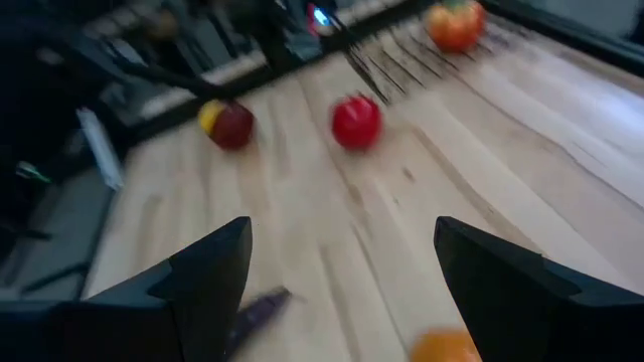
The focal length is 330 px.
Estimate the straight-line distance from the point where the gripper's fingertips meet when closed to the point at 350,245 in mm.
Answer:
240

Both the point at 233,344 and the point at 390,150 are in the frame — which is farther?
the point at 390,150

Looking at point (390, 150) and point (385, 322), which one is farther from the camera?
point (390, 150)

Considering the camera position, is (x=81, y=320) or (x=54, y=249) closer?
(x=81, y=320)

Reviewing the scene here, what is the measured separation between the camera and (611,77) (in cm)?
37.5

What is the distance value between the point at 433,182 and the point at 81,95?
2.124ft

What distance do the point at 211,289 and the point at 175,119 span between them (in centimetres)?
66.2

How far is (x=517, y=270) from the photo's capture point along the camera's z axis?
0.228 feet

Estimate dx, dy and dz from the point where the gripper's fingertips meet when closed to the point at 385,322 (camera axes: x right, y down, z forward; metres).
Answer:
(0.045, 0.105, 0.171)

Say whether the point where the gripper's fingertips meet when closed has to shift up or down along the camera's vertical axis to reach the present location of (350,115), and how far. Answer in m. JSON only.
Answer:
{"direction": "up", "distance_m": 0.095}

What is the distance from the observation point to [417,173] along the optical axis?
37.8 centimetres

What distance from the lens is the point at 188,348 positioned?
6.6 centimetres

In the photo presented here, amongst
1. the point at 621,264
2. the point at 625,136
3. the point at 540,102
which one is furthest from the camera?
the point at 540,102

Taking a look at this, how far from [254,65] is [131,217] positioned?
15.11 inches

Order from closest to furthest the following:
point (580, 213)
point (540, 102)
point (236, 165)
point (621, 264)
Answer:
point (621, 264), point (580, 213), point (540, 102), point (236, 165)

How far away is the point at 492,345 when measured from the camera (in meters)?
0.079

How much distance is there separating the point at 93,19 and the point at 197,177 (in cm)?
25.8

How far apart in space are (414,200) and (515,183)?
10.1 cm

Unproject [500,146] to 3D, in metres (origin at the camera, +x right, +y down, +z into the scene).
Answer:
(0.200, -0.037, 0.364)

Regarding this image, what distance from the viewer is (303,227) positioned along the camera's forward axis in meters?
0.382

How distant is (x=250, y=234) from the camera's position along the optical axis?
107 mm

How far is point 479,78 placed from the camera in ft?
1.485

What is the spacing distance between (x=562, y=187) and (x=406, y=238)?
0.506 ft

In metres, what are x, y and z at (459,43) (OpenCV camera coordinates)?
(0.207, -0.203, 0.488)

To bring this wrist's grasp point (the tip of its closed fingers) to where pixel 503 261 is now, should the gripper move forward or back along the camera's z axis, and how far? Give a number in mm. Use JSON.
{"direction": "back", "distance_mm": 35}

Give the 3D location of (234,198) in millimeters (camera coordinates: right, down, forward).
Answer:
(-120, 27, 457)

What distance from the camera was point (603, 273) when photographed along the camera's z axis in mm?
250
